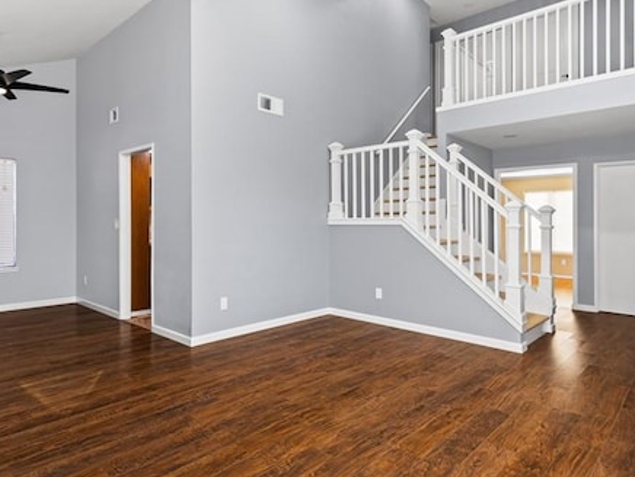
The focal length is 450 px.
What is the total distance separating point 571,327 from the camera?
5.46 m

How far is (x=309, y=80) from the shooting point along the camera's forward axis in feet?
18.0

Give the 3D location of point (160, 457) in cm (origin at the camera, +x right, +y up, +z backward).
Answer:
(-81, -112, -230)

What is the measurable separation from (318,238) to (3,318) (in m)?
4.05

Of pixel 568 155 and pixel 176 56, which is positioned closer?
pixel 176 56

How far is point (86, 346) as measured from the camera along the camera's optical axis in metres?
4.25

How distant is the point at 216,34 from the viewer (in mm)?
4439

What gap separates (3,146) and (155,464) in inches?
213

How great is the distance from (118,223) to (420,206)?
3.67m

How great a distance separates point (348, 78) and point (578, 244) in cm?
394

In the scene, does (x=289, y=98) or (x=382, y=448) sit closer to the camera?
(x=382, y=448)

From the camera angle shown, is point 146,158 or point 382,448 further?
point 146,158

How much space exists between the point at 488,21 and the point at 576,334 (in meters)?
5.63

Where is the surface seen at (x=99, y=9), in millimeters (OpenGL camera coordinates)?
(-2312, 2425, -4482)

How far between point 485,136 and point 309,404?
439 centimetres

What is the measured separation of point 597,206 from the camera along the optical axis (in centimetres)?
642

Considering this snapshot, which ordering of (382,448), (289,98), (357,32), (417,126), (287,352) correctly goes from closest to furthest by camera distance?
(382,448)
(287,352)
(289,98)
(357,32)
(417,126)

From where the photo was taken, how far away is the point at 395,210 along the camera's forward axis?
6.27 metres

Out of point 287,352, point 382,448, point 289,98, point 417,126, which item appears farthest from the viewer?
point 417,126

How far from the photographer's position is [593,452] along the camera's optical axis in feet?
8.24

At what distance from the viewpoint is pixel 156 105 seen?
4726mm

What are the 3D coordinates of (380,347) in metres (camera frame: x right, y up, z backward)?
(0.58, -1.03, -4.37)

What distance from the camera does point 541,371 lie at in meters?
3.80
